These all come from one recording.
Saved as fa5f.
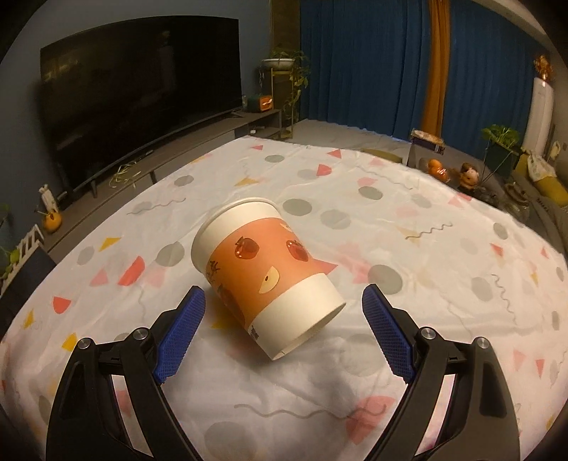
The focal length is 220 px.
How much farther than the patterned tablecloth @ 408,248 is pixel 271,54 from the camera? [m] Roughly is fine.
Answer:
1.5
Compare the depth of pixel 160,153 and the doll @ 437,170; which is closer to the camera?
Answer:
doll @ 437,170
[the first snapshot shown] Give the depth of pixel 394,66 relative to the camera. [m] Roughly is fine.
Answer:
1.9
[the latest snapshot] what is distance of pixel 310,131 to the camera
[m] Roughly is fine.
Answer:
2.5
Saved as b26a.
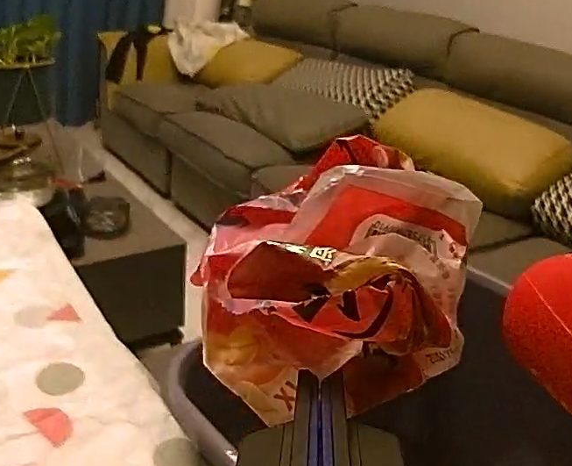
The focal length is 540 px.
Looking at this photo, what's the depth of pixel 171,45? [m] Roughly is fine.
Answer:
2.6
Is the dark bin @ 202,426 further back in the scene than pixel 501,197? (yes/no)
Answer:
no
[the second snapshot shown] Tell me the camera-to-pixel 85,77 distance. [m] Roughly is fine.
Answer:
3.1
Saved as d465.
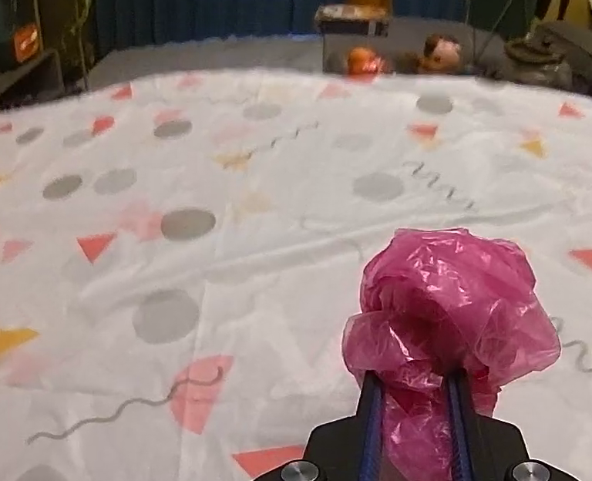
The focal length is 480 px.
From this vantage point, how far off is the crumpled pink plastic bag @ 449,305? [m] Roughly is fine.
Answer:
0.1
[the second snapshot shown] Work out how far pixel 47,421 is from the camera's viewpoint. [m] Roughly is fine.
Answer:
0.3
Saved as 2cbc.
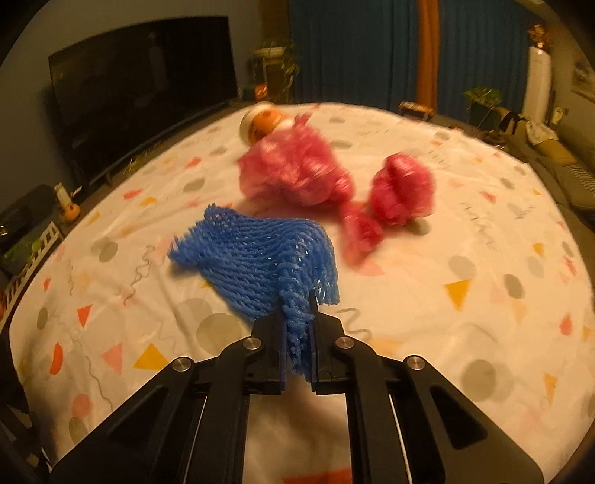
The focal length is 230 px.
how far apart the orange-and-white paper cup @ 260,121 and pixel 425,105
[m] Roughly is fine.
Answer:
3.1
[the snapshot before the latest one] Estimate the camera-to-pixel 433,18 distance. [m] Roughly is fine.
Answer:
2.8
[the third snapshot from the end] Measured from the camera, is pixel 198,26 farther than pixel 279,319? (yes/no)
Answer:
yes
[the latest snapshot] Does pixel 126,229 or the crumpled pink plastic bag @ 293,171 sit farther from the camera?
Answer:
pixel 126,229
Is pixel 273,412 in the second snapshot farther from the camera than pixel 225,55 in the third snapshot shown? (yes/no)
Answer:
no
